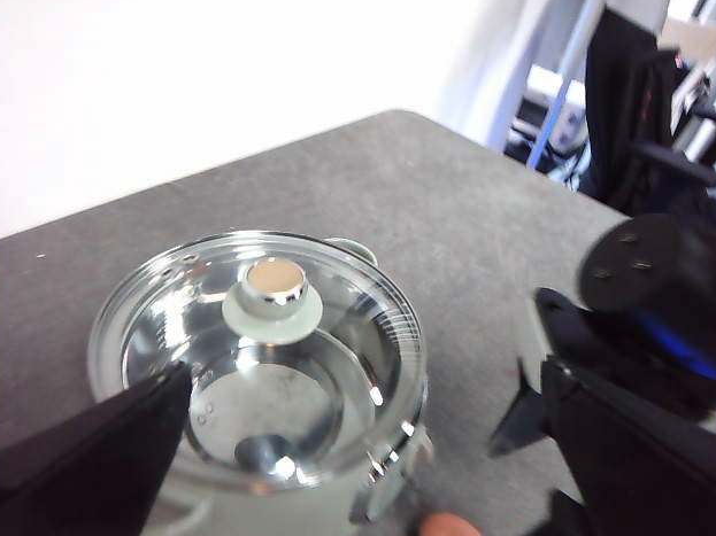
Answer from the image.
Which sits further from the lens, the surface at (151, 15) or the lid near (164, 340)?
The surface at (151, 15)
Determine whether the surface at (335, 401) or the surface at (629, 145) is closer to the camera.
The surface at (335, 401)
Looking at this photo, is the surface at (233, 26) or the surface at (354, 158) farther from where the picture was taken?
The surface at (354, 158)
Depth reading at the surface at (52, 110)? (Unit: m)
0.580m
Looking at this photo, what's the depth of the surface at (383, 514)? (Unit: m)
0.438m
